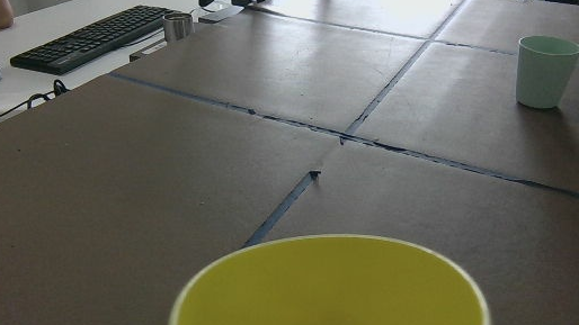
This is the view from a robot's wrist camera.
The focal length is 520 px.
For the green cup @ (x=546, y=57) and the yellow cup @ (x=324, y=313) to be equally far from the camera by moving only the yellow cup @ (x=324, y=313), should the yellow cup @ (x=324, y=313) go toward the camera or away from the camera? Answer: away from the camera
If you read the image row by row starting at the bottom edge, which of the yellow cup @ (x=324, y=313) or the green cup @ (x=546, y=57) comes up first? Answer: the yellow cup
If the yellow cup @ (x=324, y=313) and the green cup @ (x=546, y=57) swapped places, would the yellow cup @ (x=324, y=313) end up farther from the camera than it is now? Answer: yes
